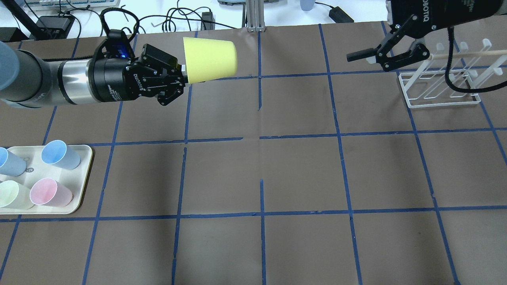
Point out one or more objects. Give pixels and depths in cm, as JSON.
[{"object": "cream cup", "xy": [13, 194], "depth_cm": 79.0}, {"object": "white plastic tray", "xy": [36, 168], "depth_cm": 87.7}, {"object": "black power adapter", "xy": [336, 13], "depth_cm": 116.4}, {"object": "pink cup", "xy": [45, 191], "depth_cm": 80.7}, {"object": "blue cup on desk", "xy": [306, 5], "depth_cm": 118.0}, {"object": "aluminium frame post", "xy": [255, 18], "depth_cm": 100.5}]
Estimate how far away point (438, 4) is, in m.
0.337
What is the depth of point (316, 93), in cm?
94.1
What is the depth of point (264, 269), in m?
0.722
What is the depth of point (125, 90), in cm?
46.8
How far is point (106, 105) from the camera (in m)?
0.968
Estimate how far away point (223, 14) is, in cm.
122.7
